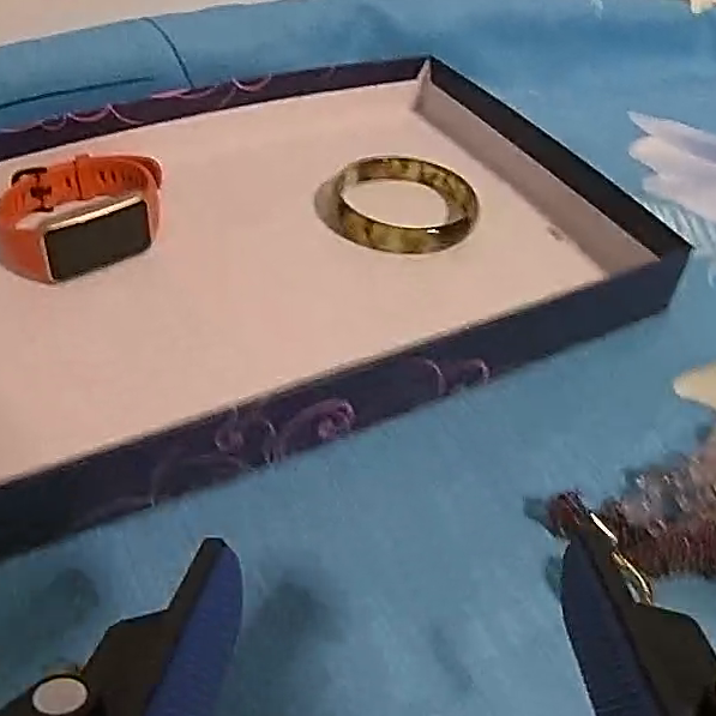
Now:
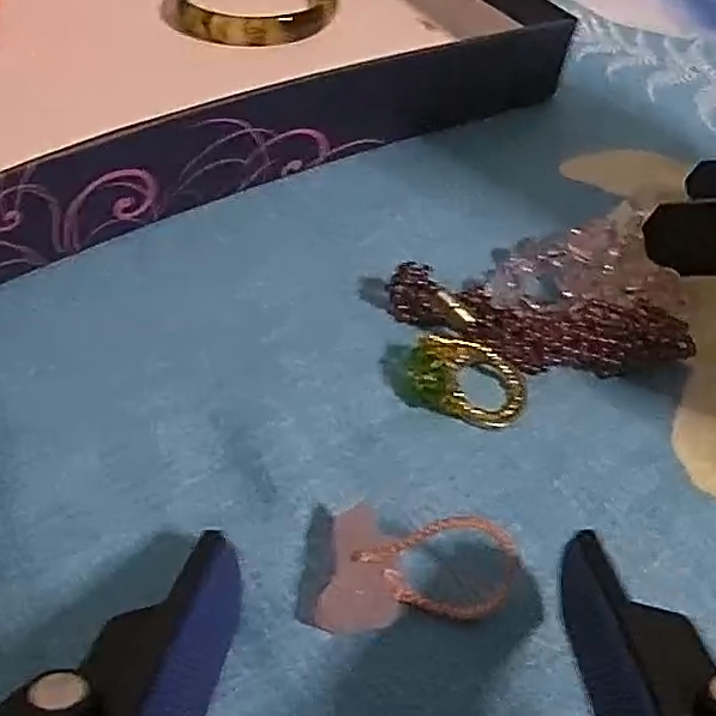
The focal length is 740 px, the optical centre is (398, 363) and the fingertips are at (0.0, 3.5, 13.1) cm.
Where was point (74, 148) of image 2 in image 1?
[296, 387]
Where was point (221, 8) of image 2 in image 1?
[379, 217]
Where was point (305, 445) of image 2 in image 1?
[490, 642]
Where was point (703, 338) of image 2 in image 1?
out of view
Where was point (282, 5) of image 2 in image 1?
[431, 214]
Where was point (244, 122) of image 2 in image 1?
[430, 361]
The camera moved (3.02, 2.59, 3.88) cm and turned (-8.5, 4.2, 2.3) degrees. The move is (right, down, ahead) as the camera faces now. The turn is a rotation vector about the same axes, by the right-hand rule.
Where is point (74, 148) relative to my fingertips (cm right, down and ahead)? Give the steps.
In image 1: (296, 387)
Lens distortion: too large to triangulate
Depth by eye ≈ 14.5 cm
Right of the camera ≈ -7.0 cm
Down from the camera ≈ -4.7 cm
Offset = (right, down, depth) - fingertips = (-7.0, -4.7, 14.5) - (0.0, 3.5, 13.1) = (-7.0, -8.2, 1.4) cm
If I closed now, would that point be between the fingertips? no
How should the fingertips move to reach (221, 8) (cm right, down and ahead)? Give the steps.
In image 1: (379, 217)
Lens distortion: too large to triangulate
Depth by eye ≈ 24.7 cm
Right of the camera ≈ -6.6 cm
Down from the camera ≈ -13.2 cm
Offset = (right, down, depth) - fingertips = (-6.6, -13.2, 24.7) - (0.0, 3.5, 13.1) = (-6.6, -16.7, 11.6) cm
If I closed now, would that point be between the fingertips? no
